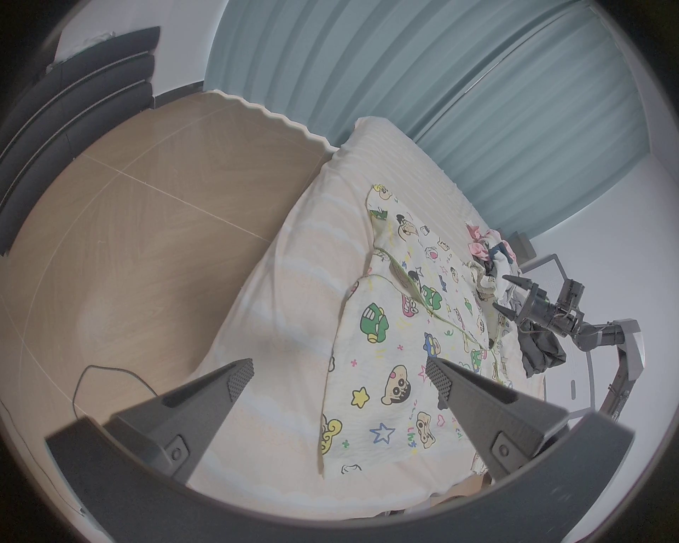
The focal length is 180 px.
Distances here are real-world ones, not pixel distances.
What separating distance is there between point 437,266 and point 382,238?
0.185 metres

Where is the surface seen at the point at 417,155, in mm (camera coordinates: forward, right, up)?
(808, 404, 596)

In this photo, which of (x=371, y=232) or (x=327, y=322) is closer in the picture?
(x=327, y=322)

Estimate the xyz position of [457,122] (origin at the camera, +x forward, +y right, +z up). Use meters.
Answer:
(0.875, 0.786, 0.993)

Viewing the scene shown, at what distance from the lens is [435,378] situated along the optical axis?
0.080 meters

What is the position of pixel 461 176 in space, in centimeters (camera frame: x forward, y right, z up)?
(118.3, 96.7, 75.1)

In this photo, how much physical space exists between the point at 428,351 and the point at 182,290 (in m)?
0.649

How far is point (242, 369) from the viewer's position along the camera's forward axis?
0.082m

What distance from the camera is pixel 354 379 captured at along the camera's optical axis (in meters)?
0.174

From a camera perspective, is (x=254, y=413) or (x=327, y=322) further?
(x=327, y=322)

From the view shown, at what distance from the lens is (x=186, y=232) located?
20.40 inches

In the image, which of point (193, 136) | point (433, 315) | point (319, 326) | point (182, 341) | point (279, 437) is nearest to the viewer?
point (279, 437)

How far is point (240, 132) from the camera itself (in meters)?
0.849

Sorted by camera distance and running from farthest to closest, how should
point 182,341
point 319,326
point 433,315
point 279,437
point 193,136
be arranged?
point 193,136 > point 182,341 > point 433,315 > point 319,326 > point 279,437

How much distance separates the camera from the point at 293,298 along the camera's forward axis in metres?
0.199

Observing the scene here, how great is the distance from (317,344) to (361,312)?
63 mm

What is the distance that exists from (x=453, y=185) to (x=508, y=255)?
63.4 centimetres

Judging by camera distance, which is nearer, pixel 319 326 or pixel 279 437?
pixel 279 437

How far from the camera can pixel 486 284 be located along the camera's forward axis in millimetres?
463

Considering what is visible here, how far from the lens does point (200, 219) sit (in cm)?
56.3

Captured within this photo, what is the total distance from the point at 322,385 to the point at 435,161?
5.088ft

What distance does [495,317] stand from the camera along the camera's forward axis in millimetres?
414

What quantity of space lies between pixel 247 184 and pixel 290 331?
2.630 feet
